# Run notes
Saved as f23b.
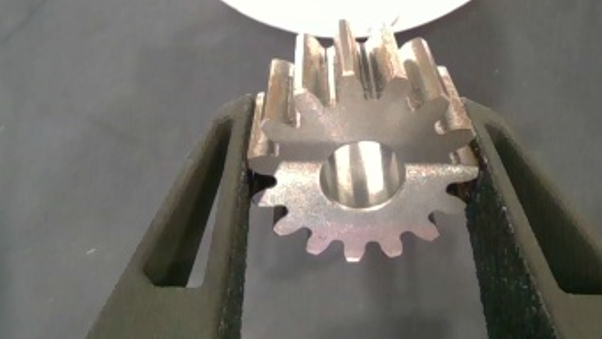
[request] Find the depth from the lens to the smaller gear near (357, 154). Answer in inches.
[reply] 4.4 in
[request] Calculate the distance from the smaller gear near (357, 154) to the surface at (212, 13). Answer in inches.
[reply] 3.9 in
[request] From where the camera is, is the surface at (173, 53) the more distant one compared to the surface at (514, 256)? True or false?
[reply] true
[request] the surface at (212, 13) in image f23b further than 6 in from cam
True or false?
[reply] true
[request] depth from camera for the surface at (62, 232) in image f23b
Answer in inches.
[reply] 8.8 in
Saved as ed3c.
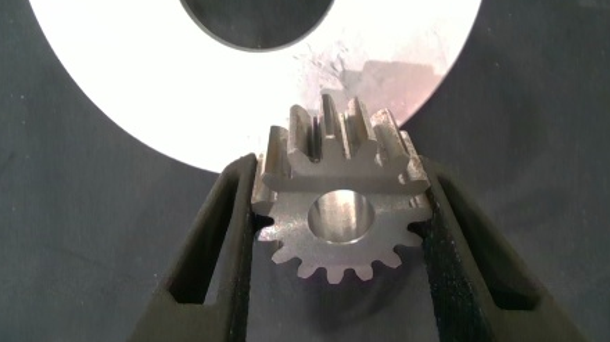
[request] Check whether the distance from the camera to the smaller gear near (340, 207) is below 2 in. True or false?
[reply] false
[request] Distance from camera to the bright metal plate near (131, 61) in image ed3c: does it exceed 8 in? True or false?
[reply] false
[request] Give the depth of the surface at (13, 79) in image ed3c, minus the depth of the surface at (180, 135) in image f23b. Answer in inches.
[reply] -2.2 in
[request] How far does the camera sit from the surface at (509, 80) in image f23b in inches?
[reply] 8.3 in
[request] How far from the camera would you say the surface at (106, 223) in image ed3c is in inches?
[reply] 7.0 in
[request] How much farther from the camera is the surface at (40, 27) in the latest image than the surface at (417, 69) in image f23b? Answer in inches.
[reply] 1.6 in
